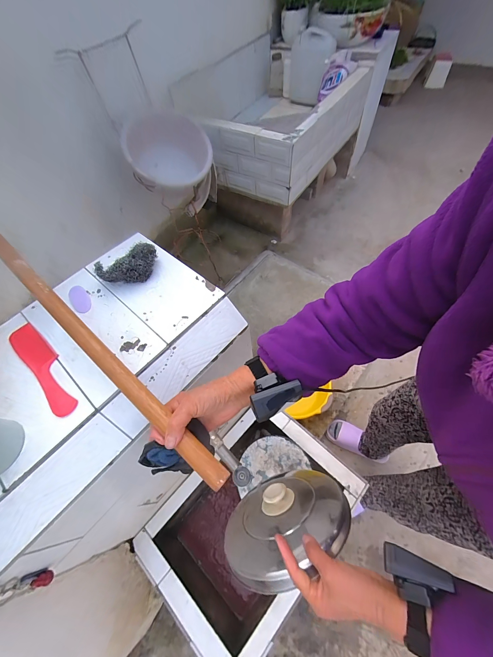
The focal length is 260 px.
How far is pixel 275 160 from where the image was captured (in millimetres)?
1227

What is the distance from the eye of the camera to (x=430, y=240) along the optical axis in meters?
0.241

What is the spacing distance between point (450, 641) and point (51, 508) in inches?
19.39

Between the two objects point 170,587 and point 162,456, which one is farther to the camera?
point 170,587

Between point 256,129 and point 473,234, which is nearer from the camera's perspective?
point 473,234

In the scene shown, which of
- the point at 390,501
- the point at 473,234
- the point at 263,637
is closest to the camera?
the point at 473,234

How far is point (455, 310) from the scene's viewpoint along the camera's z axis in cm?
20.6

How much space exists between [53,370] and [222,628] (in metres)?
0.803

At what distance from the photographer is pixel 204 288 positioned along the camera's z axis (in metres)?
0.488

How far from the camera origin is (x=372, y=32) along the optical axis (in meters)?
1.608

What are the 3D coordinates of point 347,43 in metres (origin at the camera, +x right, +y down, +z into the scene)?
(0.574, -1.619, 1.483)

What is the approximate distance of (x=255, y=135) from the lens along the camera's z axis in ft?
3.992

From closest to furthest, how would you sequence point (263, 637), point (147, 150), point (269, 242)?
1. point (263, 637)
2. point (147, 150)
3. point (269, 242)

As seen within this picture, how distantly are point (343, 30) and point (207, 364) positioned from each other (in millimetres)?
1951

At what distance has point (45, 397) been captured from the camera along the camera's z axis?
15.81 inches

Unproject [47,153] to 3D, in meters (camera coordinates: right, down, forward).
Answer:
(-0.840, -0.738, 1.102)

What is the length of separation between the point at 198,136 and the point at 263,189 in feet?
1.316

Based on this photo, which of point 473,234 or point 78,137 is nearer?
point 473,234

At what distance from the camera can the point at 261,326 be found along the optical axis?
138.1 cm

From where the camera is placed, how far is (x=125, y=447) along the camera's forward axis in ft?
1.341

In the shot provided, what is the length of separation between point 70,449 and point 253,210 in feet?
5.365

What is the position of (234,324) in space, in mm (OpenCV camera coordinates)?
(-23, -7, 489)

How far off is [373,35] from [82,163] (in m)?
1.942
